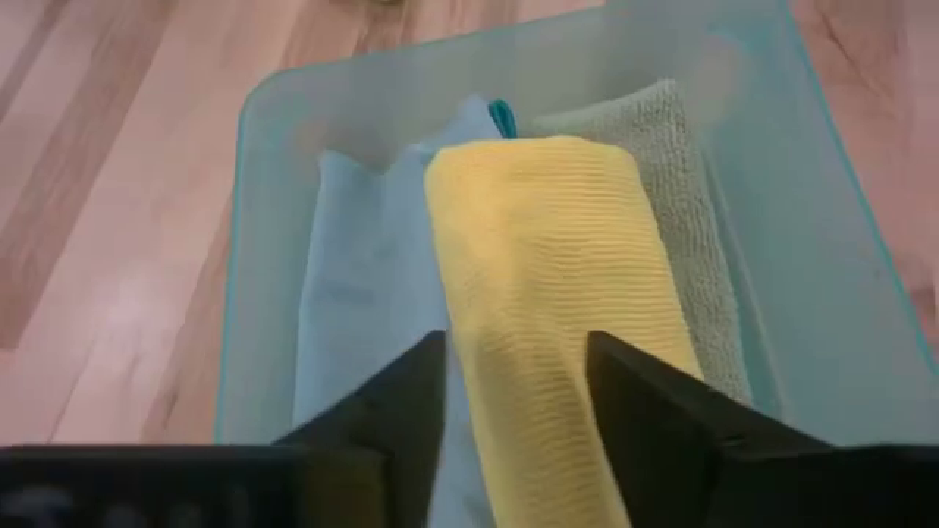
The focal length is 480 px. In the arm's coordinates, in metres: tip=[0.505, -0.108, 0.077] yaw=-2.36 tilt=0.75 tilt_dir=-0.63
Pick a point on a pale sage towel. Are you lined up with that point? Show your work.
Pale sage towel: at (682, 191)
Spot straight below the gripper: (518, 348)
Gap right in the picture ≈ 0.056 m
Gap up in the picture ≈ 0.060 m
Picture right, in the arm's axes = (cos(yaw), sin(yaw)) = (cos(-2.36), sin(-2.36)) = (-0.710, -0.704)
Picture up, in the arm's axes = (-sin(yaw), cos(yaw)) = (0.704, -0.710)
Move = gap right × picture right + gap up × picture up = 0.056 × (-0.710, -0.704) + 0.060 × (0.704, -0.710) = (0.002, -0.082) m
Target = tip + move = (0.505, -0.108) + (0.002, -0.082) = (0.507, -0.190) m
Length of the move = √(0.002² + (-0.082)²) = 0.082 m
Lined up (within 0.02 m)? 0.082 ≥ 0.02, so no
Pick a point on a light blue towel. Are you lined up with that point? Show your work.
Light blue towel: at (360, 294)
Spot straight below the gripper: (518, 348)
Gap right in the picture ≈ -0.057 m
Gap up in the picture ≈ 0.030 m
Picture right, in the arm's axes = (cos(yaw), sin(yaw)) = (cos(-2.36), sin(-2.36)) = (-0.710, -0.704)
Picture up, in the arm's axes = (-sin(yaw), cos(yaw)) = (0.704, -0.710)
Move = gap right × picture right + gap up × picture up = -0.057 × (-0.710, -0.704) + 0.030 × (0.704, -0.710) = (0.062, 0.019) m
Target = tip + move = (0.505, -0.108) + (0.062, 0.019) = (0.567, -0.089) m
Length of the move = √(0.062² + 0.019²) = 0.065 m
Lined up (within 0.02 m)? 0.065 ≥ 0.02, so no
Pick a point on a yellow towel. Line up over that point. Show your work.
Yellow towel: at (550, 279)
Spot straight below the gripper: (518, 348)
Gap right in the picture ≈ 0.008 m
Gap up in the picture ≈ 0.017 m
Picture right, in the arm's axes = (cos(yaw), sin(yaw)) = (cos(-2.36), sin(-2.36)) = (-0.710, -0.704)
Picture up, in the arm's axes = (-sin(yaw), cos(yaw)) = (0.704, -0.710)
Move = gap right × picture right + gap up × picture up = 0.008 × (-0.710, -0.704) + 0.017 × (0.704, -0.710) = (0.006, -0.018) m
Target = tip + move = (0.505, -0.108) + (0.006, -0.018) = (0.511, -0.126) m
Length of the move = √(0.006² + (-0.018)²) = 0.019 m
Lined up before the move (within 0.02 m)? 0.019 < 0.02, so yes
